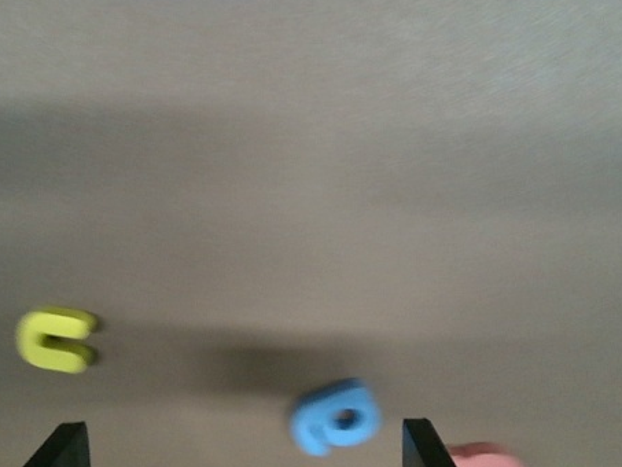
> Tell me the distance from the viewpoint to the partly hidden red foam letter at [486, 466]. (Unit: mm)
Approx. 221mm.
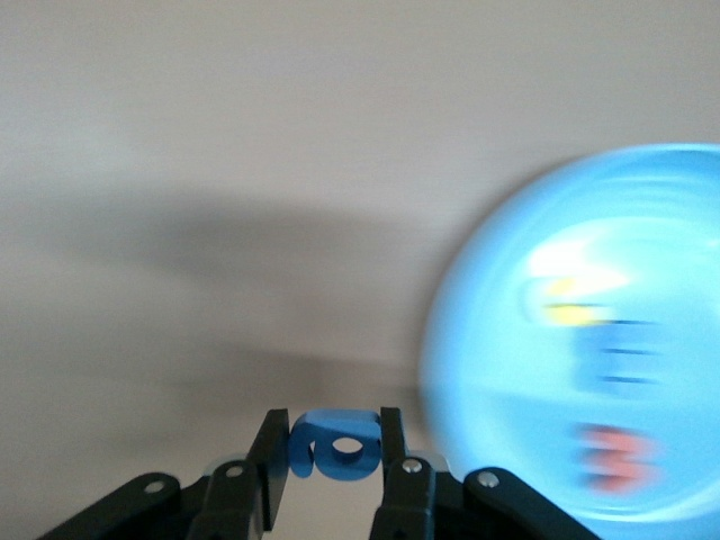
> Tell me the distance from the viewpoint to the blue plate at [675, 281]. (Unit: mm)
Approx. 205mm.
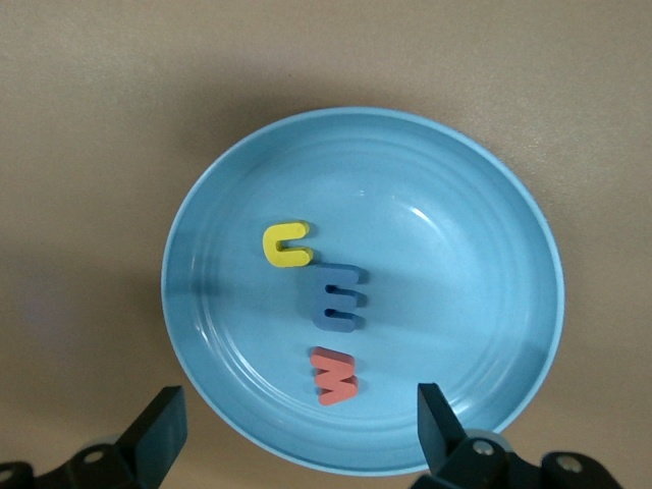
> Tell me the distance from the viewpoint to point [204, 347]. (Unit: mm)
Approx. 222mm.
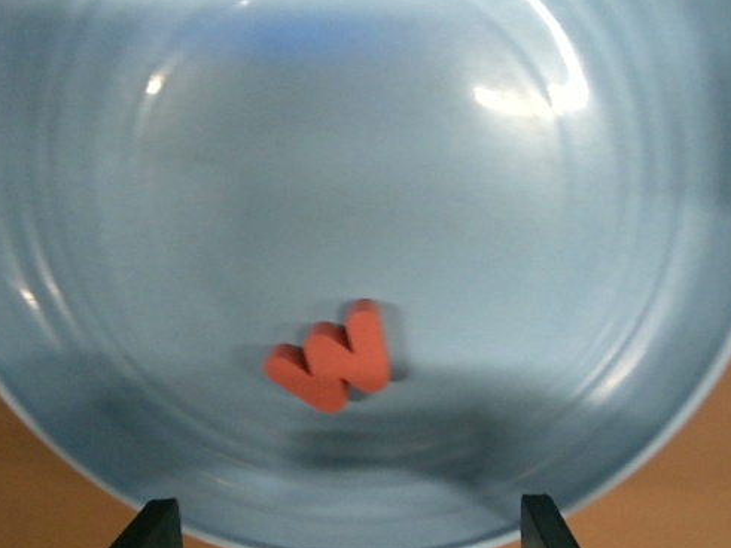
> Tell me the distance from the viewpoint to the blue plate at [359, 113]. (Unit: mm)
Approx. 144mm.
